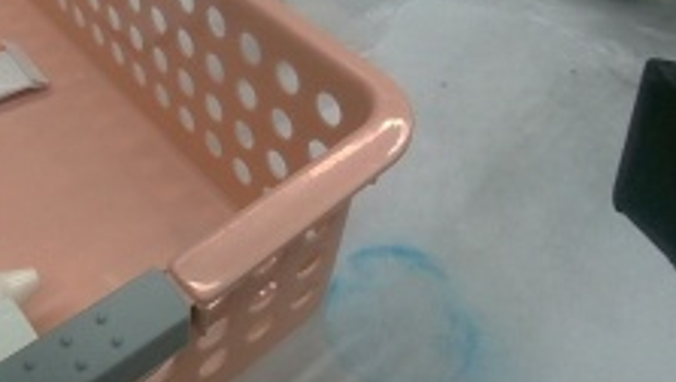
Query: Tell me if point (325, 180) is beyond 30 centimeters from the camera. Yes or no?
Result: no
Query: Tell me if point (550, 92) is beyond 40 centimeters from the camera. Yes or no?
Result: no
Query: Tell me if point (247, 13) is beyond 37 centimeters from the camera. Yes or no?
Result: no
